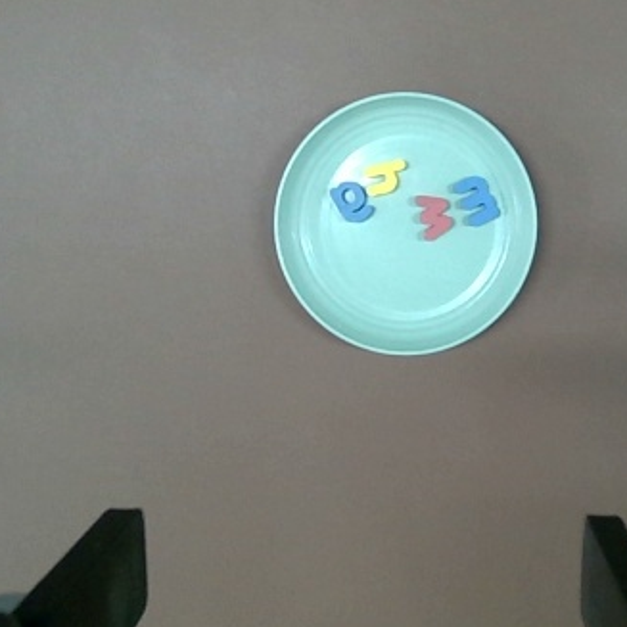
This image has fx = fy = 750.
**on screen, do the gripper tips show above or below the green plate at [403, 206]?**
below

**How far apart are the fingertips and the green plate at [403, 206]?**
approximately 43.0 cm

